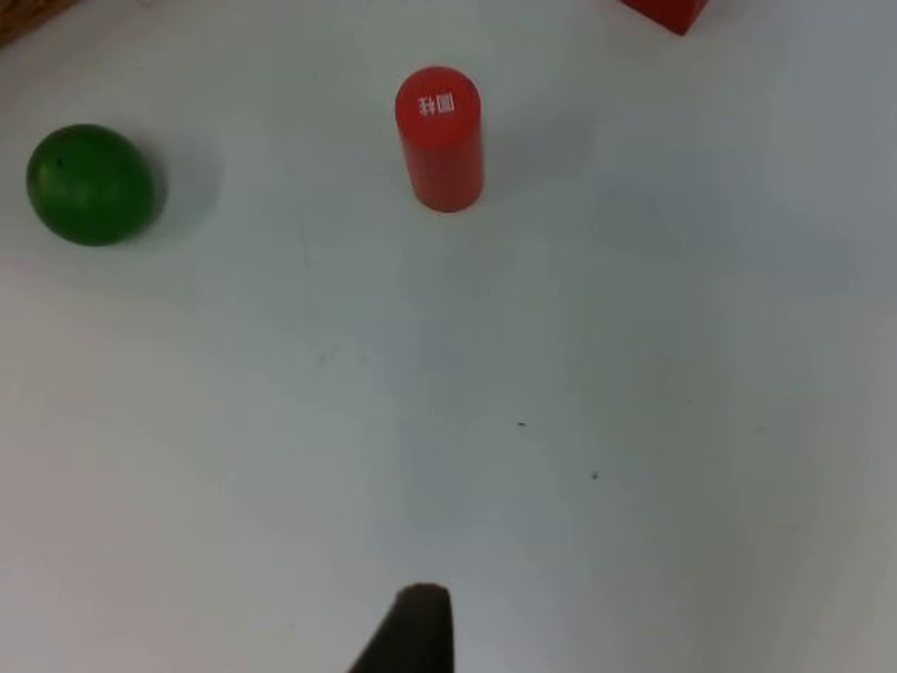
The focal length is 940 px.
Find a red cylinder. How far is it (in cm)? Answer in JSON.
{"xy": [440, 135], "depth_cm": 31.8}
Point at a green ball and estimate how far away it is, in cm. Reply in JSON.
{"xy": [90, 186], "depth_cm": 33.9}
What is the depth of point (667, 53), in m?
0.39
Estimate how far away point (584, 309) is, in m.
0.37
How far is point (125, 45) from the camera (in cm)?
39.4
